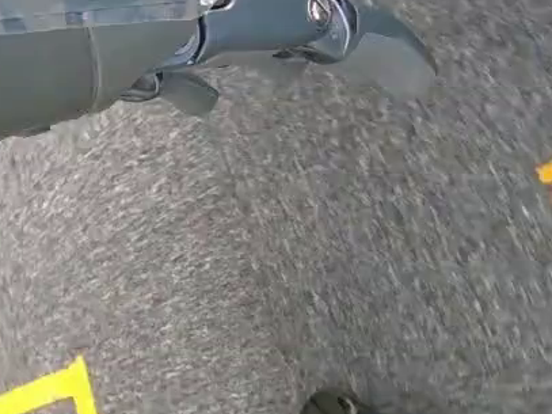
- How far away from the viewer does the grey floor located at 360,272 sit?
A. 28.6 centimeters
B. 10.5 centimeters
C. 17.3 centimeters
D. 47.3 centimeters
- A
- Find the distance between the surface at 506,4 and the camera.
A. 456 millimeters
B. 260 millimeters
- B
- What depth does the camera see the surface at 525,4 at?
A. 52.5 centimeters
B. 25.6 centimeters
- B
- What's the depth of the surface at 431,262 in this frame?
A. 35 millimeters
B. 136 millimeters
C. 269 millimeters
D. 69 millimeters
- C
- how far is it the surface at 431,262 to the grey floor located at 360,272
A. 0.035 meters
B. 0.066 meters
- A
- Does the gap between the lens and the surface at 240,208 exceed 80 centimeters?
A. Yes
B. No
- B
